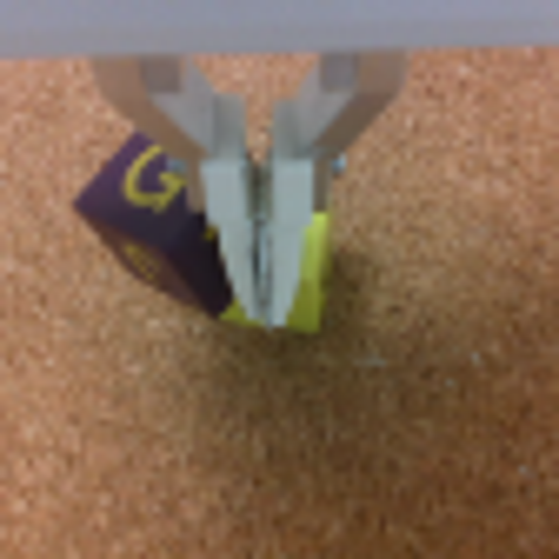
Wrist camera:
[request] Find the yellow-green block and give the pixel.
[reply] x=309, y=296
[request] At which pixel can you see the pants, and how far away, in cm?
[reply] This photo doesn't show any pants.
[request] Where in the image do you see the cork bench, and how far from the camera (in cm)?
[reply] x=435, y=435, 21 cm
